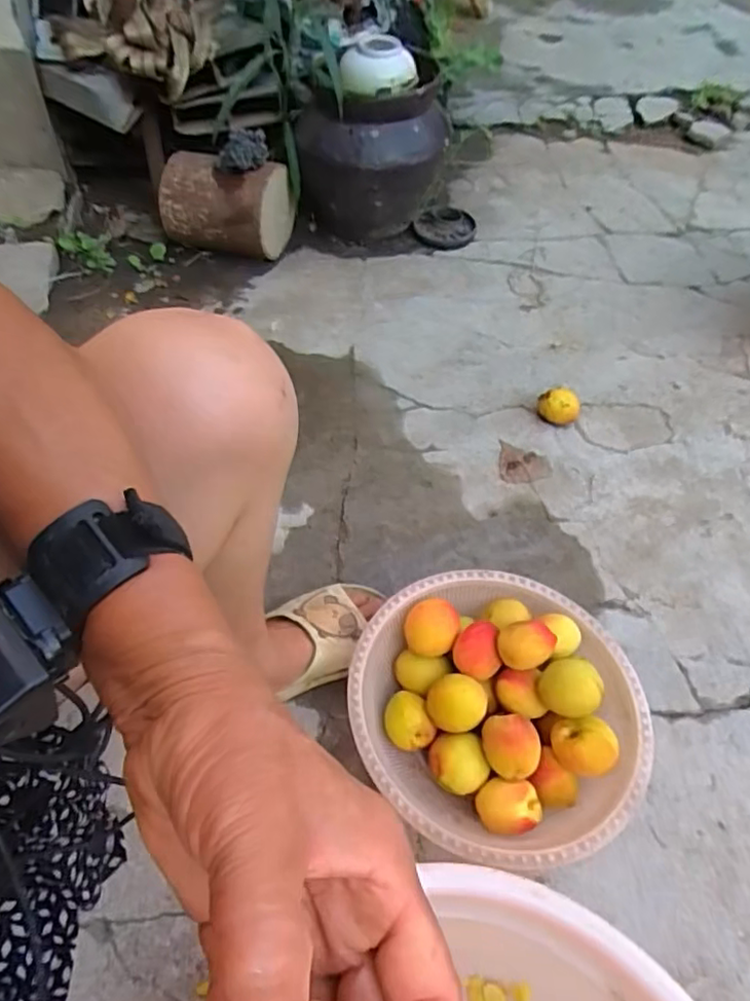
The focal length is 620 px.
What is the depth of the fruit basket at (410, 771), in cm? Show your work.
Edge pixels: (348, 721), (652, 721)
Physical span ≈ 30.3 cm
Span in the image = 652 - 348 = 304 px
Distance from the camera = focal length · physical span / span in the image = 620 · 30.3 / 304 = 61.8 cm
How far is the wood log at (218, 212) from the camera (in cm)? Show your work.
Edge pixels: (157, 203), (293, 204)
Physical span ≈ 23.8 cm
Span in the image = √((293 - 157)² + (204 - 203)²) = 136 px
Distance from the camera = focal length · physical span / span in the image = 620 · 23.8 / 136 = 108.5 cm
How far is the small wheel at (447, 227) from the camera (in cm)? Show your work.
Edge pixels: (411, 227), (476, 227)
Physical span ≈ 12.9 cm
Span in the image = 476 - 411 = 65 px
Distance from the camera = focal length · physical span / span in the image = 620 · 12.9 / 65 = 123.0 cm
